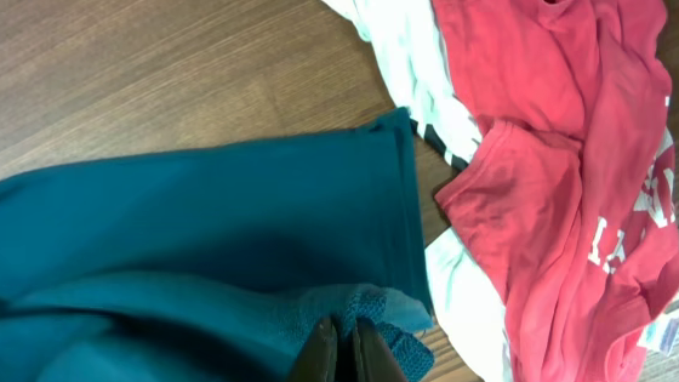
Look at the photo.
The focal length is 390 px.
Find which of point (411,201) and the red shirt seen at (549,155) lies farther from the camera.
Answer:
point (411,201)
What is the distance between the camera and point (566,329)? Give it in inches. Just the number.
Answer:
13
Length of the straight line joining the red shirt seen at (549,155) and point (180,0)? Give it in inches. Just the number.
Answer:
14
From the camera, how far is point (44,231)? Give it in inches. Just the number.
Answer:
15
